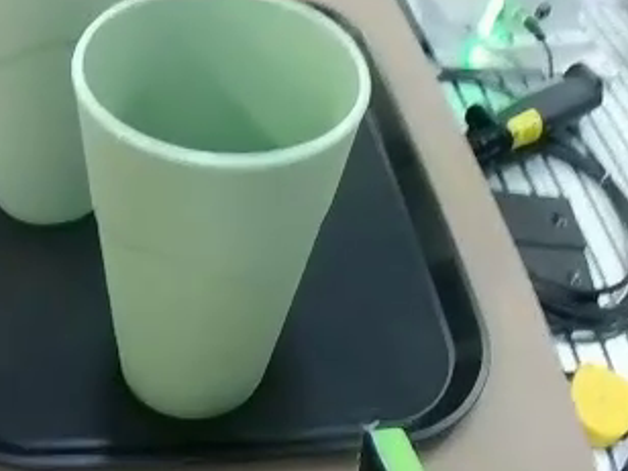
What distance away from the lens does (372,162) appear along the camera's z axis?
1.422 feet

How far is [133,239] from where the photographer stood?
21.5 centimetres

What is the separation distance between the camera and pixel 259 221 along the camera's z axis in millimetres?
205

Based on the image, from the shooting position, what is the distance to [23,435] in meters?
0.28

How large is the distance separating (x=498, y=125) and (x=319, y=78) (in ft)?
1.50

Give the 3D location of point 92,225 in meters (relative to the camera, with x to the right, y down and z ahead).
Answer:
(-0.112, -0.005, 0.364)

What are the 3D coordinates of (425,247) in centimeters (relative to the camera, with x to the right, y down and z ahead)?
(6.0, 0.7, 39.3)

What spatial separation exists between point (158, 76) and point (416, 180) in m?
0.20

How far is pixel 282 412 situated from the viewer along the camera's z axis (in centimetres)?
31.5

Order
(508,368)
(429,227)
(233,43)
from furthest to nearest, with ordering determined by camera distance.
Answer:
(429,227) → (508,368) → (233,43)

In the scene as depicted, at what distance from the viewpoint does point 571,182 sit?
27.27 inches

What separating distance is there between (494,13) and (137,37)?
0.63 m

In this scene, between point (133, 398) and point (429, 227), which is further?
point (429, 227)

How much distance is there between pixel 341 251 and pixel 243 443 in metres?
0.12

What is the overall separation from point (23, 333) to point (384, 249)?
0.615 feet

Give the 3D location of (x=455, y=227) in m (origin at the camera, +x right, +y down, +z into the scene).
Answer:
(0.079, -0.004, 0.407)

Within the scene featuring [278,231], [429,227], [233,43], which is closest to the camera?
[278,231]

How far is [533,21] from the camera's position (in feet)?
2.60

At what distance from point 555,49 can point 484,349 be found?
0.57 m

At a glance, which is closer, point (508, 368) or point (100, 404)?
point (100, 404)

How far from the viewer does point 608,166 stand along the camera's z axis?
0.72 meters

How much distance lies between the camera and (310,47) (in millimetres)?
237

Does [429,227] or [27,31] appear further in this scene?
[429,227]
